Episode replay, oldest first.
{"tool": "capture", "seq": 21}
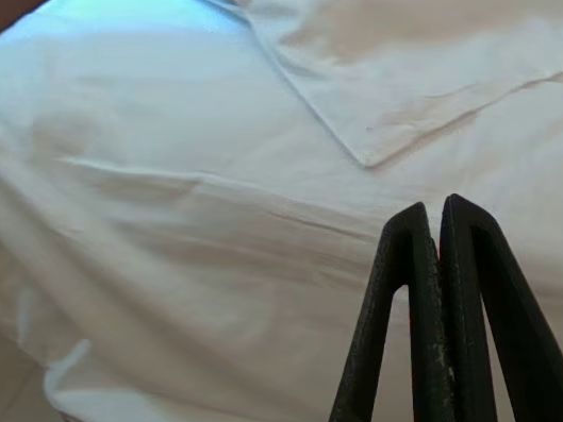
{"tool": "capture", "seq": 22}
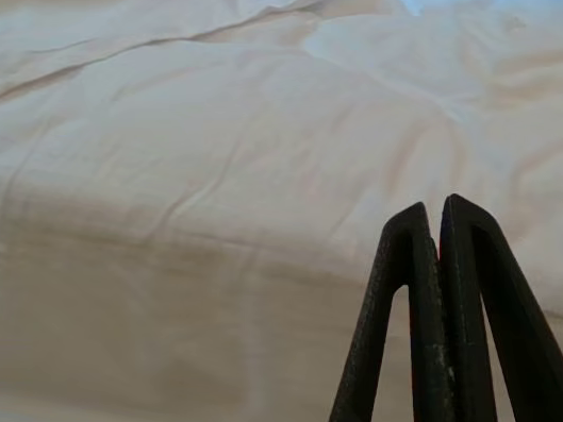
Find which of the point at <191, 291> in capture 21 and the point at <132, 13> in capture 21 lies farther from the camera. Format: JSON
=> {"answer": "point at <132, 13> in capture 21"}
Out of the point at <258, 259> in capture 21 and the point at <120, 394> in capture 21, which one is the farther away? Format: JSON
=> {"answer": "point at <120, 394> in capture 21"}
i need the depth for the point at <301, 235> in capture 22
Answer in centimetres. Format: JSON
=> {"answer_cm": 42.6}
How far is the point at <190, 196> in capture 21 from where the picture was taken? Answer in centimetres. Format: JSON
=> {"answer_cm": 47.9}
